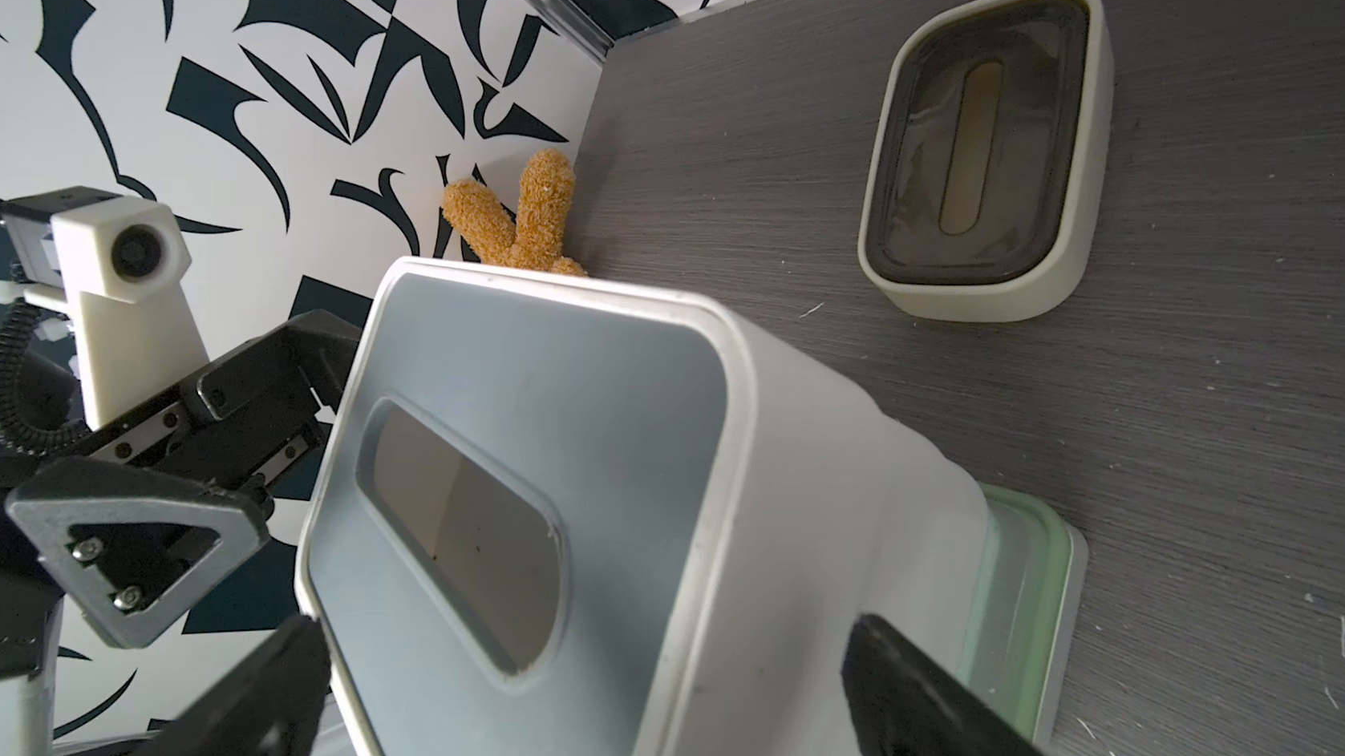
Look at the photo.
Two claims: the dark lid is to the left of the brown plush bunny, or the dark lid is to the right of the brown plush bunny, from the camera's view. Which direction appears in the false claim: right or left?
left
Viewed from the camera, which direction does the brown plush bunny move if it trades places with the dark lid: right or left?
right
To bring the camera into contact with one of the dark lid or the brown plush bunny, which needs more travel?
the brown plush bunny
Starting at the camera, which would the arm touch after the shorter straight move, the brown plush bunny or the dark lid?
the dark lid
